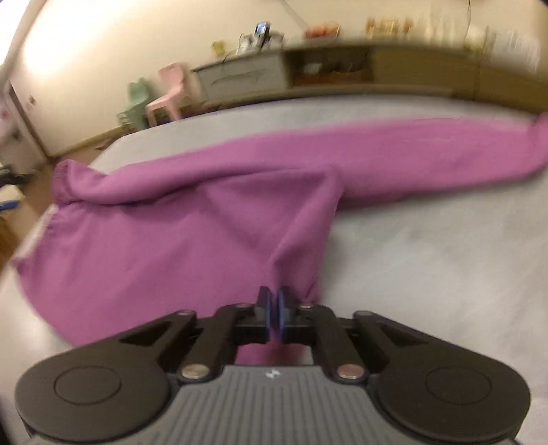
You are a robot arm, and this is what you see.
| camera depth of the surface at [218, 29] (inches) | 57.9 |
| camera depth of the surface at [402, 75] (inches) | 40.9 |
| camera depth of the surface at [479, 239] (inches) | 6.2 |
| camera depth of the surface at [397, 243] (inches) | 7.0 |
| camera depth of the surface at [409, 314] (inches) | 5.5 |
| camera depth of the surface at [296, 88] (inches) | 53.0 |
